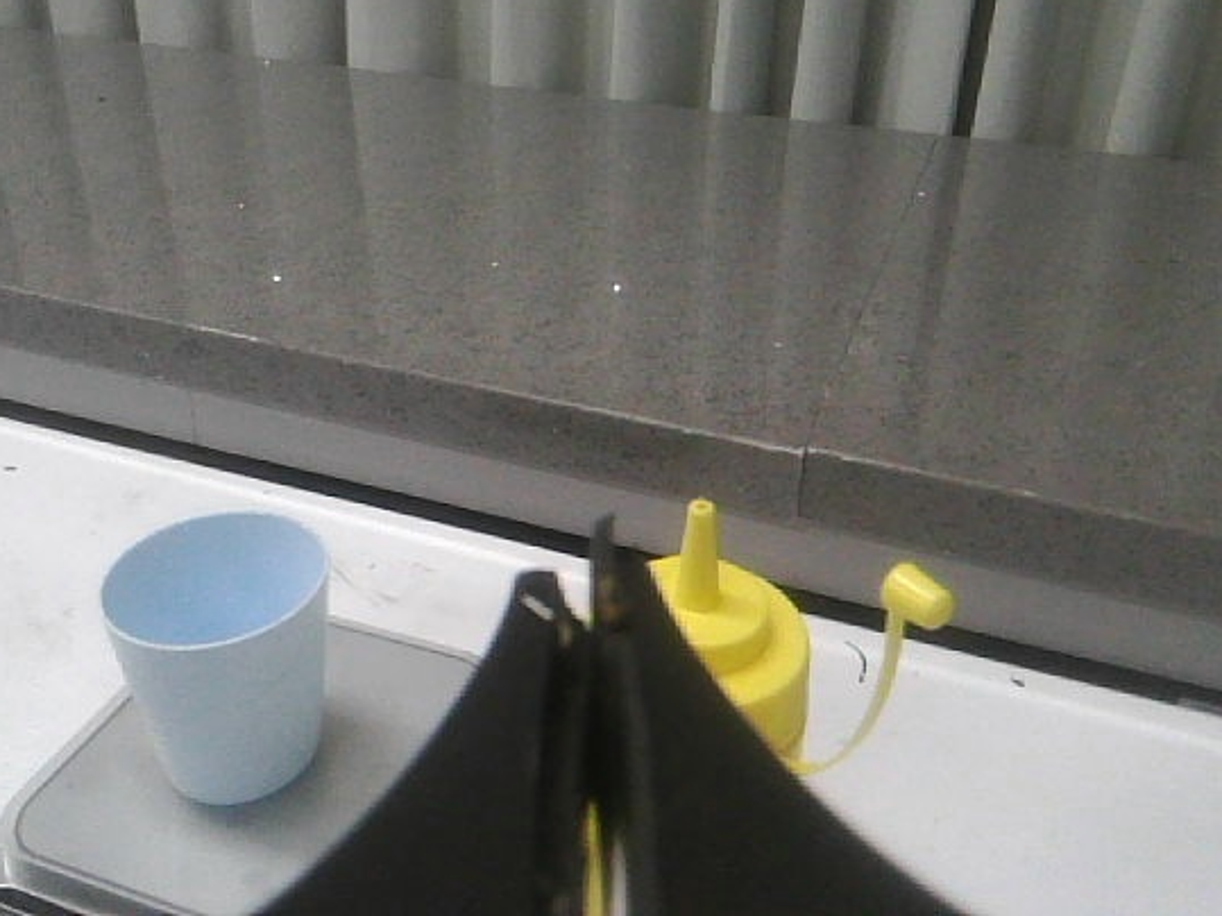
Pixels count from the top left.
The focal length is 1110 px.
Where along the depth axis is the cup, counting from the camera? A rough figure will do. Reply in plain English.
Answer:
Roughly 355 mm from the viewpoint.
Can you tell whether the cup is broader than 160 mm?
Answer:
no
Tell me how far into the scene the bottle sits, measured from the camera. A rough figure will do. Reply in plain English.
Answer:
It's 282 mm away.
